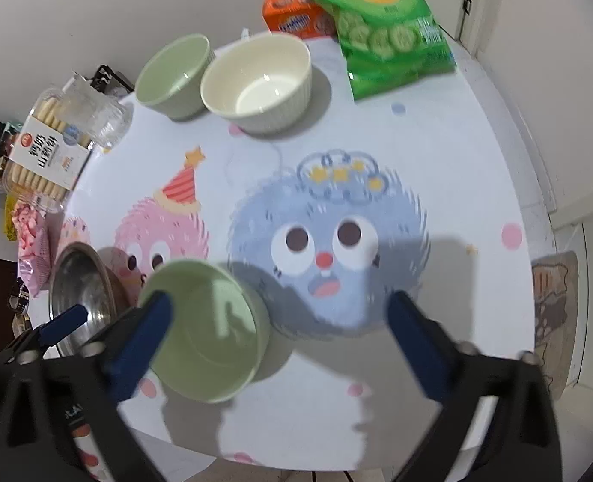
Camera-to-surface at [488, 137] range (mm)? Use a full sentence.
In camera coordinates, the surface at [488, 137] has a depth of 198 mm.
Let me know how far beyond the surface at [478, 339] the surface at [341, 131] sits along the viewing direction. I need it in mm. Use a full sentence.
Behind the surface at [478, 339], at a greater camera distance, sits the surface at [341, 131], by 59 mm.
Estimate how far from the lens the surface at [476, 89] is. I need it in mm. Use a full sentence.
Relative to the camera, the surface at [476, 89] sits at a depth of 866 mm.
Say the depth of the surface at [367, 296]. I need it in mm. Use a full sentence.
The camera sees the surface at [367, 296] at a depth of 211 mm.
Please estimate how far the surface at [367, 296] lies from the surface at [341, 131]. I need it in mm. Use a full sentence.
Measured point to point, the surface at [367, 296] and the surface at [341, 131] are 155 mm apart.
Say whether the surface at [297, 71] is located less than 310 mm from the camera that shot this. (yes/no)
Yes.
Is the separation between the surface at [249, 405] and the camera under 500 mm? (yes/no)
Yes.
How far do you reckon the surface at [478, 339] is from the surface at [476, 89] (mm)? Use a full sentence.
The estimated distance from the surface at [476, 89] to the surface at [478, 339] is 1248 mm.
